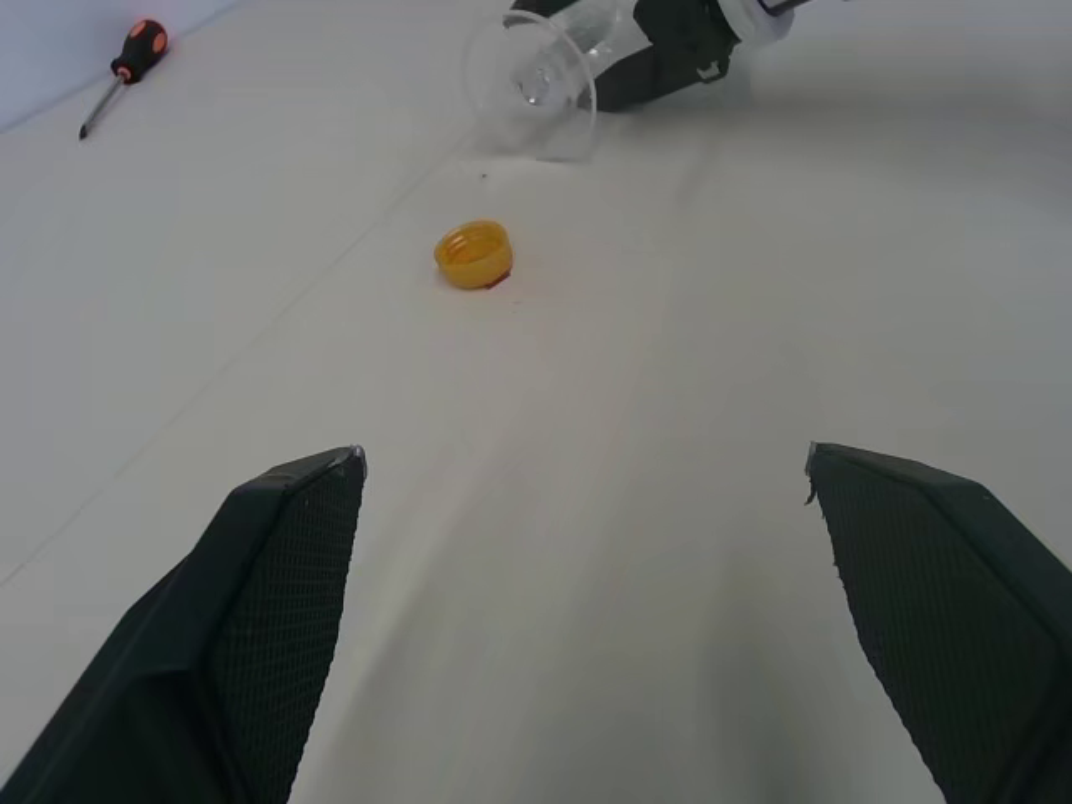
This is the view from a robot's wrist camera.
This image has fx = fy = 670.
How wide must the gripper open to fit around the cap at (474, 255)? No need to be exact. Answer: 32 millimeters
